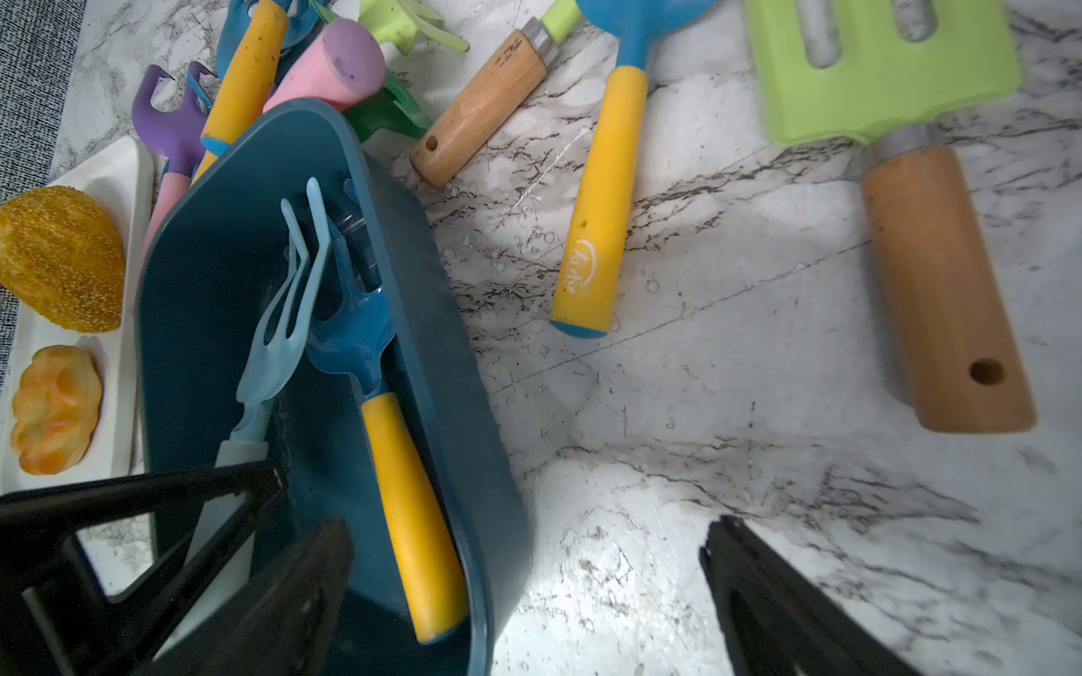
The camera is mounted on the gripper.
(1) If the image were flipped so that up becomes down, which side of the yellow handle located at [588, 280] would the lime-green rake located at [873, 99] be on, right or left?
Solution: right
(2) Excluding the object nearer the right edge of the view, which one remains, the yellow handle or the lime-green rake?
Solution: the yellow handle
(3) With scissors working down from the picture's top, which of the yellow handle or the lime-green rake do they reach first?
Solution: the lime-green rake
